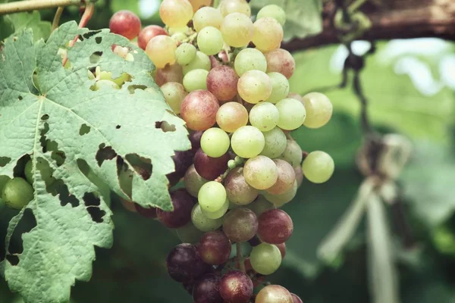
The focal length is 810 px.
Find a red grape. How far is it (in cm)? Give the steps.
Position in the image: (274, 226)
Edge pixels: (259, 237), (290, 217)
Apparent size = sqrt((290 - 259)^2 + (237 - 217)^2) = 37 px
True size: about 1.6 cm
Distance from the camera = focal length * true size / apparent size = 810 * 1.6 / 37 = 35.0 cm
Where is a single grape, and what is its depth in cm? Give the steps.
Position in the image: (185, 263)
Edge pixels: (169, 252), (202, 274)
Apparent size = sqrt((202 - 169)^2 + (274 - 252)^2) = 40 px
True size: about 1.8 cm
Distance from the camera = focal length * true size / apparent size = 810 * 1.8 / 40 = 36.5 cm
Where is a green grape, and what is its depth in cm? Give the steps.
Position in the image: (317, 110)
Edge pixels: (316, 92), (317, 127)
Apparent size = sqrt((317 - 316)^2 + (127 - 92)^2) = 35 px
True size: about 1.7 cm
Distance from the camera = focal length * true size / apparent size = 810 * 1.7 / 35 = 39.3 cm
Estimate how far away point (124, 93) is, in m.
0.37
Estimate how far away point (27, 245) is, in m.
0.36
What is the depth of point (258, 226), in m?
0.36
